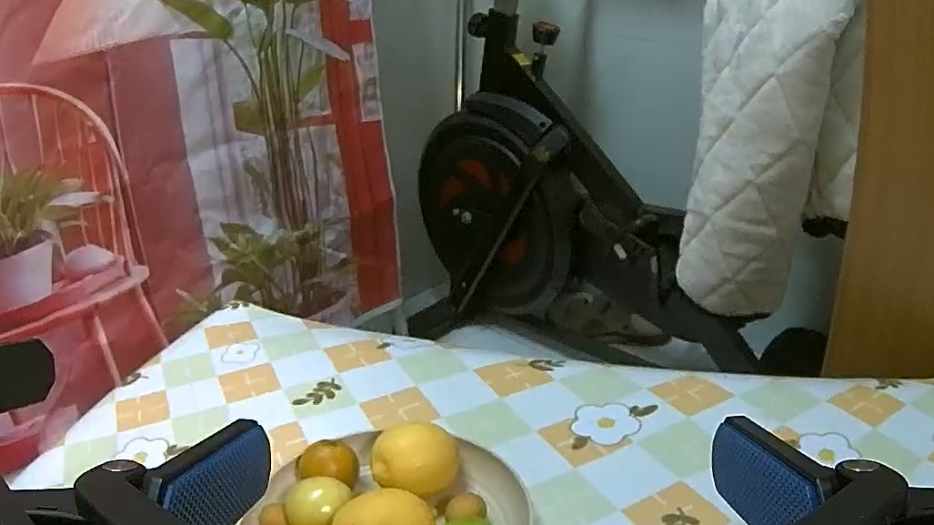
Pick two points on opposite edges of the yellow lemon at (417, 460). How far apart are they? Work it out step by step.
Real span ≈ 5.9 cm
Endpoints: (371, 460), (458, 460)
Span in pixels = 458 - 371 = 87 px
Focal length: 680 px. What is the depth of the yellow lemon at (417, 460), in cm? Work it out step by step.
Depth = focal length · real span / span in pixels = 680 · 5.9 / 87 = 46.1 cm
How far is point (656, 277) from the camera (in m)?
1.187
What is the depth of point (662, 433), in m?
0.516
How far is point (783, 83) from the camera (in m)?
0.755
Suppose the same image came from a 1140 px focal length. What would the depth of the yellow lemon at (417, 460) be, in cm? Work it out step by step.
Depth = focal length · real span / span in pixels = 1140 · 5.9 / 87 = 77.3 cm
